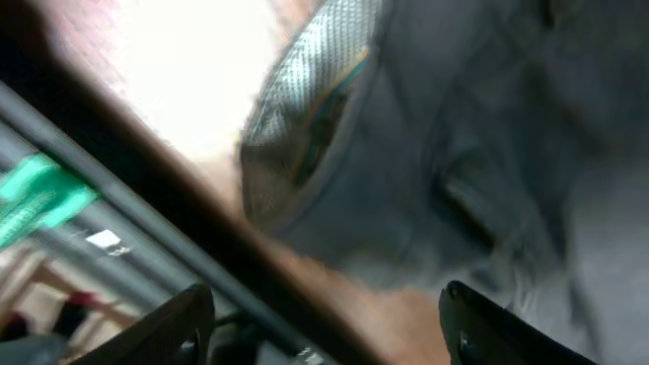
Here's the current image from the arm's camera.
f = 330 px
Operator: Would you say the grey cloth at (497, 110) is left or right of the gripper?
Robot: right
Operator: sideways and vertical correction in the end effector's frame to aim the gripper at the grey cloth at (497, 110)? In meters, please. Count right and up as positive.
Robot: [0.060, 0.045]
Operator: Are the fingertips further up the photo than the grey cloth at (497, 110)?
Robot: no
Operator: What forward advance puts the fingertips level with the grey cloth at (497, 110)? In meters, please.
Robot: 0.044
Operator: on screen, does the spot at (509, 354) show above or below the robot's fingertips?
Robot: below
